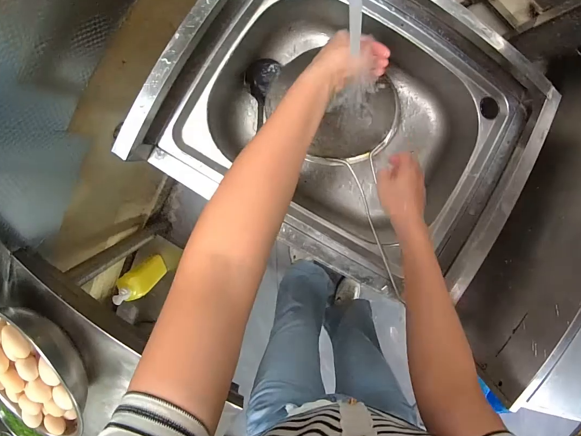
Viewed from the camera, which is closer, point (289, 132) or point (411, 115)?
point (289, 132)

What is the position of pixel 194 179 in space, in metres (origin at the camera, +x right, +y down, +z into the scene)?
(-0.147, -0.058, 0.491)

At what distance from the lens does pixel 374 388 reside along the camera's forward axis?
22.52 inches

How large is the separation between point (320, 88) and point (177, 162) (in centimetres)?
27.0

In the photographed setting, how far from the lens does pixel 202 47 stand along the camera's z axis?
431 millimetres

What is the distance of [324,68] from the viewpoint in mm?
319

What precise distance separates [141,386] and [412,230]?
1.096 feet

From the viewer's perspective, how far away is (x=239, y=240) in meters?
0.277

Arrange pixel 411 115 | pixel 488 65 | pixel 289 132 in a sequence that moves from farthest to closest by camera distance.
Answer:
pixel 411 115 > pixel 488 65 > pixel 289 132

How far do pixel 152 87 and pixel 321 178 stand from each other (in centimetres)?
36.8

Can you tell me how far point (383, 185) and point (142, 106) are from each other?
0.349 metres

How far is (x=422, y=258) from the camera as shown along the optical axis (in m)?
0.372

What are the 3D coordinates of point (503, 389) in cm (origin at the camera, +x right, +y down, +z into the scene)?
(27.5, 23.5, 33.1)

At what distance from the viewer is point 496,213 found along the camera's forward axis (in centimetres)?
42.4

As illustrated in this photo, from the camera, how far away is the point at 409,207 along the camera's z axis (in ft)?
1.307

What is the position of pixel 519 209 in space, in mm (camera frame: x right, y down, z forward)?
(382, -10, 461)

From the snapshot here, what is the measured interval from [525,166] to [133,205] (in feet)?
3.319

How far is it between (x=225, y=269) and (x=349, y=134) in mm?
328

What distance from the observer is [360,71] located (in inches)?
14.00

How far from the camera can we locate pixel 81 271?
625 millimetres

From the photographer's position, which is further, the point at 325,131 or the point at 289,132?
the point at 325,131

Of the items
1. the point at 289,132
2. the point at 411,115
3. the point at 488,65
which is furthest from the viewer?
the point at 411,115
